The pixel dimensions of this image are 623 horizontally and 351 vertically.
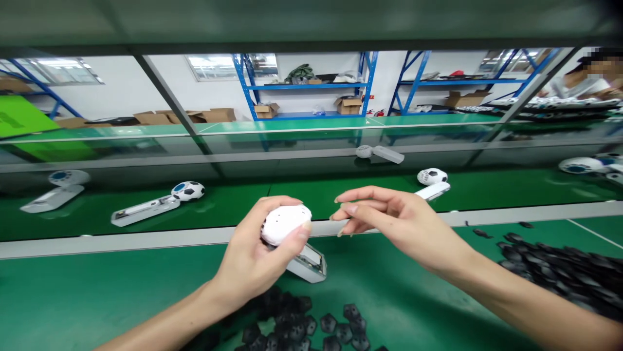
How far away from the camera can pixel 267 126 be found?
8.758 feet

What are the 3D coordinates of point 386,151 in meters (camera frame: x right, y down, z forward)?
(0.250, -0.099, 0.539)

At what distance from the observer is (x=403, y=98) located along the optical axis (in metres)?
2.63

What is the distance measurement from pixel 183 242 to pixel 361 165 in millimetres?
644

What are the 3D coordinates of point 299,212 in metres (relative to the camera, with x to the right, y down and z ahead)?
(-0.019, 0.059, 0.170)

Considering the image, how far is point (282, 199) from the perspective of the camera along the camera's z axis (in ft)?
0.55

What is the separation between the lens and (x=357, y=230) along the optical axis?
0.19 meters

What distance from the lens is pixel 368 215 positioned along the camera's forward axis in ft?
0.51

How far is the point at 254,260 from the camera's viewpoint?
14.3 centimetres

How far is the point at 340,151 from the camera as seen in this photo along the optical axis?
616mm

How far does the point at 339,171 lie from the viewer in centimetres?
61.3

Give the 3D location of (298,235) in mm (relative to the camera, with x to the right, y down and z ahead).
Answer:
(-17, 80, 145)

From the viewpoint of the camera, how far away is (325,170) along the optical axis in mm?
613
